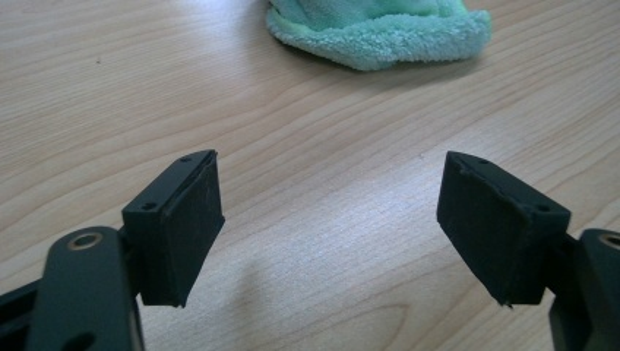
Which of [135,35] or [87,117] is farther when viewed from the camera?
[135,35]

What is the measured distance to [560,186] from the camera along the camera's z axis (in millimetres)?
146

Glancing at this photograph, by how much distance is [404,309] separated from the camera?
0.388ft

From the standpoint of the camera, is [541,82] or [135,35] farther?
[135,35]

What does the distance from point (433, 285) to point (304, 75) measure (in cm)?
13.3

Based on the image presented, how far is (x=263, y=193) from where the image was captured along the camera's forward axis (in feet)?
0.477

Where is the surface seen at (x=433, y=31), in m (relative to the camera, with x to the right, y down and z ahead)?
(0.067, -0.077, 0.169)

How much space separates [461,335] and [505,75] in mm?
153

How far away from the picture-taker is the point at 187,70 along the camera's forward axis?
0.192 metres

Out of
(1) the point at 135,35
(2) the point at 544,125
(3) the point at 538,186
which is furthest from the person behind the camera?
(1) the point at 135,35

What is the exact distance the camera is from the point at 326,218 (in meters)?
0.138

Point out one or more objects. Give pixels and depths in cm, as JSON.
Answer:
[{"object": "cloth", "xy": [380, 29], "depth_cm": 16.7}]

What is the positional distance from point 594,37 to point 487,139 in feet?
0.427

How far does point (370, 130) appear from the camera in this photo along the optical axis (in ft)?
0.543

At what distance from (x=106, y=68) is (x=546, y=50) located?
279 millimetres

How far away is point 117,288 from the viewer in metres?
0.055

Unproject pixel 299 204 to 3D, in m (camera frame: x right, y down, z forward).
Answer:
(-0.004, 0.013, 0.142)

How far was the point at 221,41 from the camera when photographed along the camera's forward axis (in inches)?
8.19
